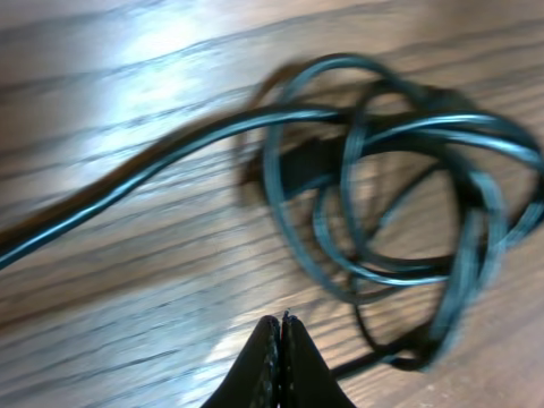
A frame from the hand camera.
Prompt: How far does the point at 103,121 lie from the point of view of this shot?
Response: roughly 3.4 inches

Prompt: Need depth of the point at 331,117 from the camera.
Response: roughly 4.4 inches

Prompt: More than 5.7 inches between the camera and the point at 445,379? Write 1 for yes and 0 for no.
Response: 1

